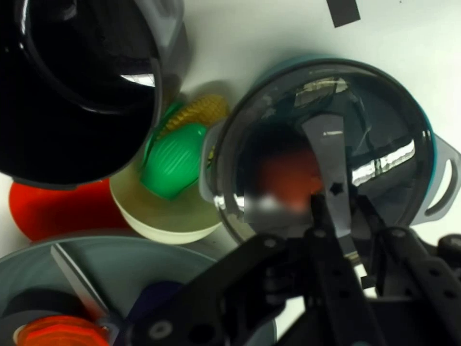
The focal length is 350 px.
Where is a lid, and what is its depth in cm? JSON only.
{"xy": [266, 173], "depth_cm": 17.3}
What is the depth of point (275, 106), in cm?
16.5
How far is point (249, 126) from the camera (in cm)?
16.7
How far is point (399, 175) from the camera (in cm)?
18.3
